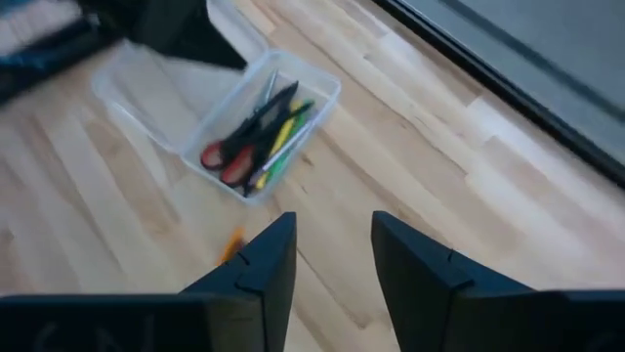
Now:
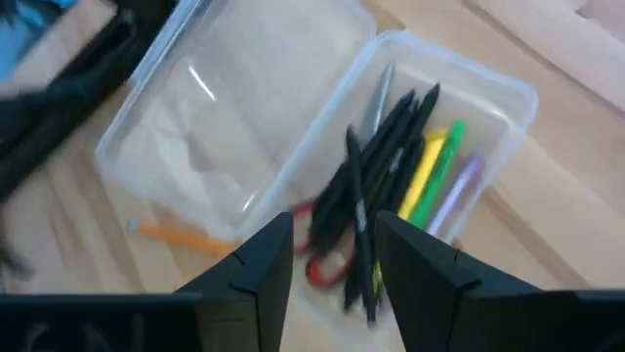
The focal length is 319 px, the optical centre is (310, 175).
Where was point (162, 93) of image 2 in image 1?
[110, 76]
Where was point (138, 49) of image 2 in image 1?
[93, 44]
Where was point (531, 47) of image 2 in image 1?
[343, 70]
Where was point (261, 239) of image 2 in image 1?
on the gripper
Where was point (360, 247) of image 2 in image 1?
[253, 160]
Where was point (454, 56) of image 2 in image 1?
[307, 71]
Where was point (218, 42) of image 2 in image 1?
hidden
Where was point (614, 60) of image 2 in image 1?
[375, 79]
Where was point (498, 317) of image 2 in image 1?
on the gripper
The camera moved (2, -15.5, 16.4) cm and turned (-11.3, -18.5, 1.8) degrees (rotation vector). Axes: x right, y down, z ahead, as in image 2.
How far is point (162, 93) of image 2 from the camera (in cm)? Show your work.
Match in image 1: (110, 76)
Lens distortion: small
With the camera's turn undone = (110, 76) rotated by (11.3, 18.5, -1.8) degrees = (220, 25)
Shift in y = 25 - 93 = -68 px
Pixels from centre = 25 - 175 = -150 px
Depth = (focal length * move down - pixels from centre * move ahead) / shift = (319 * (-15.5) - (-150) * 16.4) / (-68) = (-4944.5 - (-2460)) / (-68) = -2484.5 / (-68) = 36.5 cm
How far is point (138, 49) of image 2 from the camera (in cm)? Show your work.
Match in image 1: (93, 44)
Lens distortion: small
With the camera's turn undone = (93, 44) rotated by (11.3, 18.5, -1.8) degrees = (203, -4)
Shift in x = 203 - 138 = 65 px
Pixels from centre = 203 - 310 = -107 px
Depth = (focal length * move right - pixels from centre * move ahead) / shift = (319 * 2 - (-107) * 16.4) / 65 = (638 - (-1754.8)) / 65 = 2392.8 / 65 = 36.8 cm
